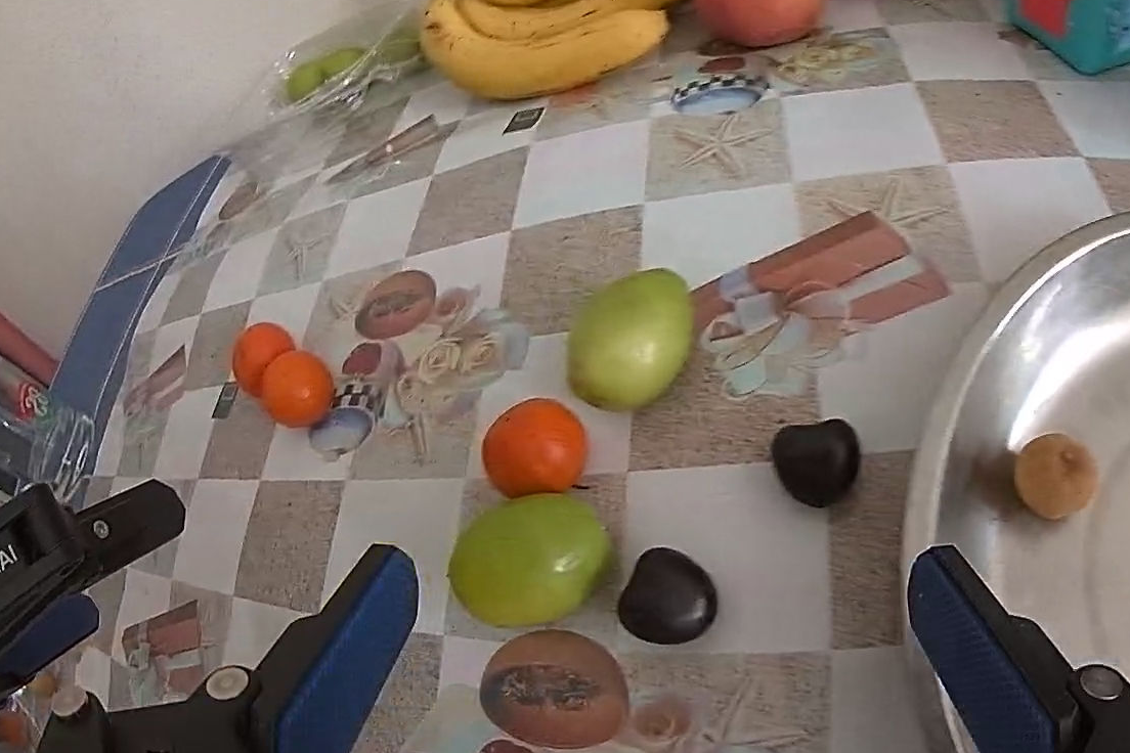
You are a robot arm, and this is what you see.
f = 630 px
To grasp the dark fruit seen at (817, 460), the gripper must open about 2.4 centimetres.
